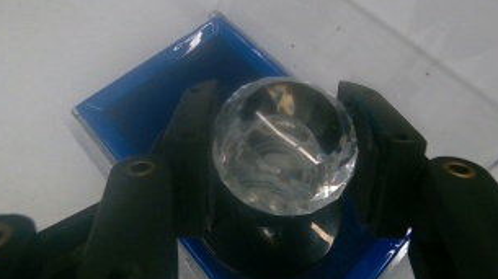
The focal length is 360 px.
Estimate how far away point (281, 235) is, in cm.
9.6
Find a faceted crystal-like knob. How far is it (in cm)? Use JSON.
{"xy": [284, 132], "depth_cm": 8.5}
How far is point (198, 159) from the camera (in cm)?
7.6
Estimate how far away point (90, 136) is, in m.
0.156
